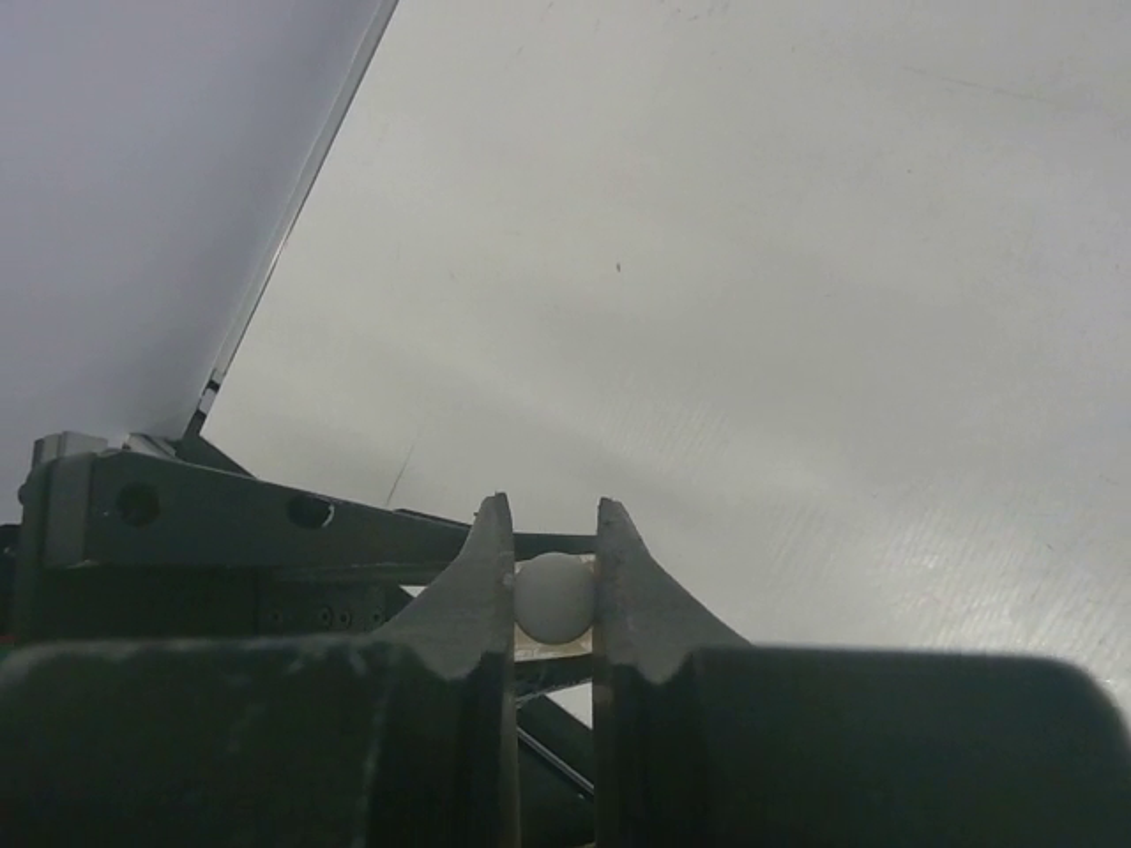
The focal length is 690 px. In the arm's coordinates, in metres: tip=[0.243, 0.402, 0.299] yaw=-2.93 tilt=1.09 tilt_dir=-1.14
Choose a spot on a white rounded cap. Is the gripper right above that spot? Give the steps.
White rounded cap: pixel (555, 596)
Going straight down, the gripper lands at: (753, 533)
Offset right in the picture ≈ 0.011 m (as if seen from straight overhead; perspective puts the point's pixel left of the landing spot)
Offset up in the picture ≈ -0.016 m
Picture right, in the arm's axes = (cos(yaw), sin(yaw)) = (cos(-2.93), sin(-2.93)) = (-0.978, -0.210)
Picture up, in the arm's axes = (-sin(yaw), cos(yaw)) = (0.210, -0.978)
Move = offset right · picture right + offset up · picture up = 0.011 · (-0.978, -0.210) + (-0.016) · (0.210, -0.978) = (-0.014, 0.013) m
Goal = tip + move = (0.243, 0.402) + (-0.014, 0.013) = (0.229, 0.415) m
Distance to move = √((-0.014)² + 0.013²) = 0.019 m
Lined up (within 0.02 m)? 0.019 < 0.02, so yes
